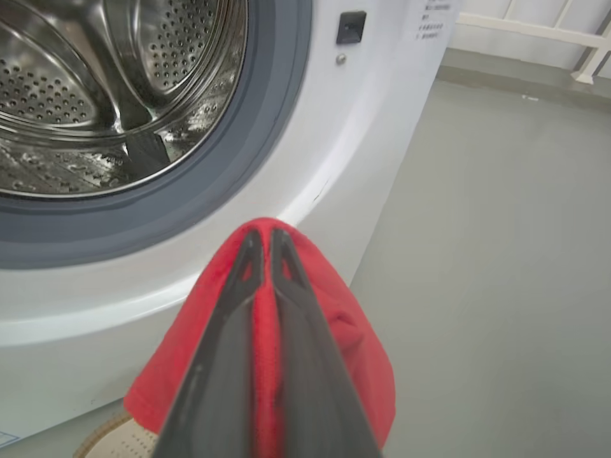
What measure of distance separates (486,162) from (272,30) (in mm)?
991

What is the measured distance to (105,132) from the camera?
554 millimetres

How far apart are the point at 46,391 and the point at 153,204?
0.908ft

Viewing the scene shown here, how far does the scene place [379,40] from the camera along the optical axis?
255 millimetres

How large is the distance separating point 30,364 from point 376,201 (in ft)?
1.384

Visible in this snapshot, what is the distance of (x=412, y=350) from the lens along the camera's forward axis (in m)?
0.588

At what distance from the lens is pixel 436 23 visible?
251 mm

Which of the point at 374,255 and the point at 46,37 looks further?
the point at 374,255

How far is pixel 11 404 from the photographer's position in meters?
0.329

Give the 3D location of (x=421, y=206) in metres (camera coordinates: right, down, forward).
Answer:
(0.300, -0.060, 0.856)

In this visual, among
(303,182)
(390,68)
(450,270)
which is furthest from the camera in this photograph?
(450,270)

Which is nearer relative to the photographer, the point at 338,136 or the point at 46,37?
the point at 338,136

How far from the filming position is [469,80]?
1.417 meters

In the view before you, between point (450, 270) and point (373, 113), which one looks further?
point (450, 270)

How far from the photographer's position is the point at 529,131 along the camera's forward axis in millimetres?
1180

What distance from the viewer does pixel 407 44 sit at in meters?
0.253

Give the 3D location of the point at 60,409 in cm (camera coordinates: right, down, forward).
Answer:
(-33.3, 24.9, 39.3)

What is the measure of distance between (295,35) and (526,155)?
112.5 cm

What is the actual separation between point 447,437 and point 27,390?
579 mm

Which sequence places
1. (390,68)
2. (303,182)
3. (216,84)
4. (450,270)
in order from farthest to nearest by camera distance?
(450,270) > (216,84) > (303,182) > (390,68)

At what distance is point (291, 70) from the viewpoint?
23.9 cm

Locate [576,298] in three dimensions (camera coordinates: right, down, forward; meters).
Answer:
(0.576, 0.147, 0.710)

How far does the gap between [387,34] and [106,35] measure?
1.493ft
